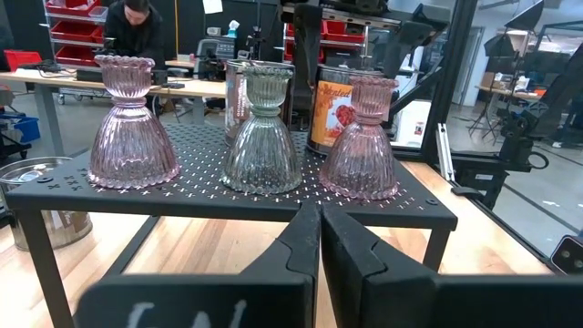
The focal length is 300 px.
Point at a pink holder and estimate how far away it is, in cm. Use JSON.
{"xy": [133, 128], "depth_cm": 22.0}
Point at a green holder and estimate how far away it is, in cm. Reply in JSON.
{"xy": [264, 132], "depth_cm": 23.3}
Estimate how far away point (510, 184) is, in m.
2.71
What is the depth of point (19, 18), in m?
3.29
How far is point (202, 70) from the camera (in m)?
2.41
